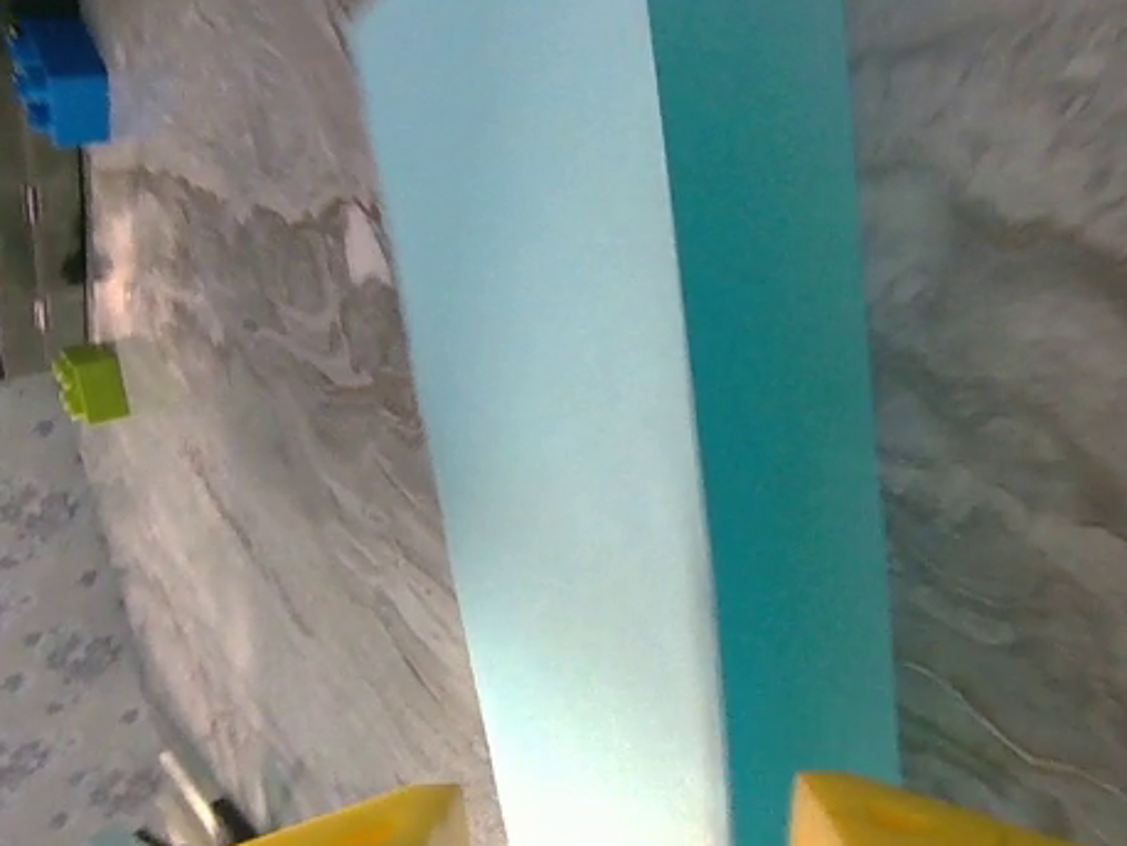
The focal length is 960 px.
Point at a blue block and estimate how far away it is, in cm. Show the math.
Pixel: (62, 79)
Endpoints: (18, 89), (106, 74)
Apparent span = sqrt((106 - 18)**2 + (89 - 74)**2) = 89 px
Actual span ~ 3.0 cm
Distance from the camera = focal length * actual span / apparent span = 960 * 3.0 / 89 = 32.4 cm
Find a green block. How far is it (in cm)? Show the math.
Pixel: (89, 379)
Endpoints: (80, 344), (100, 423)
Apparent span = sqrt((100 - 80)**2 + (423 - 344)**2) = 81 px
Actual span ~ 4.0 cm
Distance from the camera = focal length * actual span / apparent span = 960 * 4.0 / 81 = 47.4 cm
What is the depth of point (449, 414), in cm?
19.7
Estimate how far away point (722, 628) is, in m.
0.14
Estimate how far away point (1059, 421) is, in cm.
9.6
